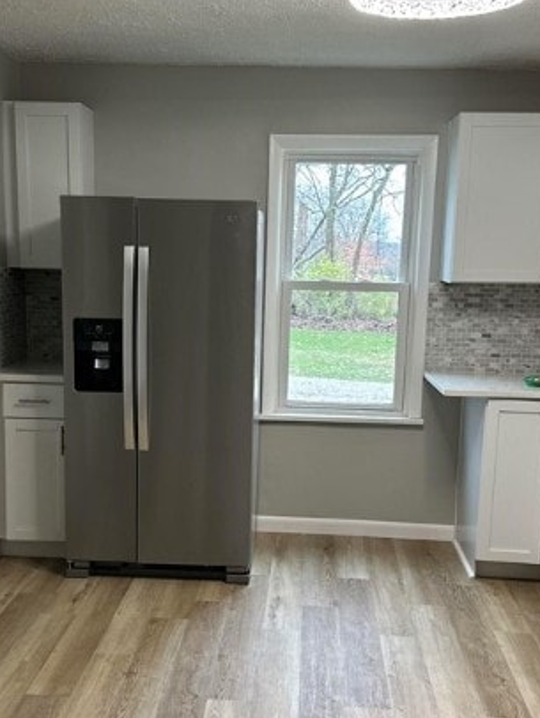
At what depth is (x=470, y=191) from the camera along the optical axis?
159 inches

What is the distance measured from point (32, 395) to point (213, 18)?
6.08 feet

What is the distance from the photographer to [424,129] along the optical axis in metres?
4.26

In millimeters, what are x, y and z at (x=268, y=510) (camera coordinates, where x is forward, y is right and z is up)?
(4506, -11, -829)

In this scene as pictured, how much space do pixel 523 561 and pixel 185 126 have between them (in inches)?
107

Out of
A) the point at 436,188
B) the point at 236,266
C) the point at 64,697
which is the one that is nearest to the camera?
the point at 64,697

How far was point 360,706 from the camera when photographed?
2.79 metres

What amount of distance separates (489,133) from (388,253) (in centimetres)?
76

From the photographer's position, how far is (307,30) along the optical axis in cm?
349

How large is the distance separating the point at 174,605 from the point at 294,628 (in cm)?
56

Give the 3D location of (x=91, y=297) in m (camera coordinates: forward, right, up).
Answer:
(3.66, -0.79, 0.27)

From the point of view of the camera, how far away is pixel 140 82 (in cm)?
428

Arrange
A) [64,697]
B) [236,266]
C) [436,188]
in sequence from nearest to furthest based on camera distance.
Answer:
[64,697]
[236,266]
[436,188]

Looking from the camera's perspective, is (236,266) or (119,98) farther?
(119,98)

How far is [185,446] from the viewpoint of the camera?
12.3 ft

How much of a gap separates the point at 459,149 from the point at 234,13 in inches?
53.2

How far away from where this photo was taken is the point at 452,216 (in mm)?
4089

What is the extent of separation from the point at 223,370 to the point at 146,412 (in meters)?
0.40

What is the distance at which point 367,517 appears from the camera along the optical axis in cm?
448

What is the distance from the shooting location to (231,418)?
12.2ft

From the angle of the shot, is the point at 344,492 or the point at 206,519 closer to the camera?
the point at 206,519

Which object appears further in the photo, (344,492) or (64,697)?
(344,492)

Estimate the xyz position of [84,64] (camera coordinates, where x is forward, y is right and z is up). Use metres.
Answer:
(4.27, -0.95, 1.50)
